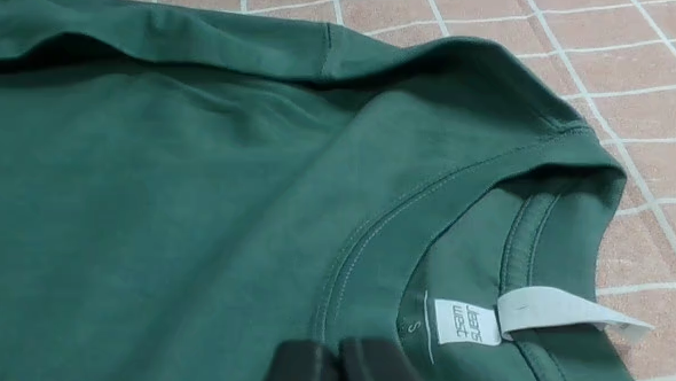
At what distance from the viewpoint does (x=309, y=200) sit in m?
0.39

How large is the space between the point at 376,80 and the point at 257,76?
56mm

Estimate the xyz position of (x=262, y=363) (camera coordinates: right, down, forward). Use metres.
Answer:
(-0.024, 0.055, 0.333)

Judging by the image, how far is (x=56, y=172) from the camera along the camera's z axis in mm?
428

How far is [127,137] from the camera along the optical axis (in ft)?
1.46

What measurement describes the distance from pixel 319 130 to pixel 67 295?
133mm

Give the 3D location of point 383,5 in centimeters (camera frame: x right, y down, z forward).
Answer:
(2.3, -9.6, 53.4)

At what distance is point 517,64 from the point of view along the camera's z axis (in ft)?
1.43

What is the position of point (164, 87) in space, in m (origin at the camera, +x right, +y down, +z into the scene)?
(-0.080, -0.047, 0.476)

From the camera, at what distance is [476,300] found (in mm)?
347

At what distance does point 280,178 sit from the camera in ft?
1.37

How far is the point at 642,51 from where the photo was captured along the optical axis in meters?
0.48

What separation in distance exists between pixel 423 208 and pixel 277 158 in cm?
7.1

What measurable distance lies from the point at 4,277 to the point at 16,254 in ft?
0.04

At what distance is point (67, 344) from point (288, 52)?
18.5 centimetres

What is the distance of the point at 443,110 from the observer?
44.7cm

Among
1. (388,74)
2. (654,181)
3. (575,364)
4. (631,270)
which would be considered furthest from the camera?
(388,74)

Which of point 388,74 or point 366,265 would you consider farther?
point 388,74

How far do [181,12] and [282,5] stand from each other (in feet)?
0.18

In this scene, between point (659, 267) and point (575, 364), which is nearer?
point (575, 364)

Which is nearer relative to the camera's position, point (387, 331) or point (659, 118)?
point (387, 331)

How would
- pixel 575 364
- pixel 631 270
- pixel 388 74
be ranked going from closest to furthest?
pixel 575 364
pixel 631 270
pixel 388 74

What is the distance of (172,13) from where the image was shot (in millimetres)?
493
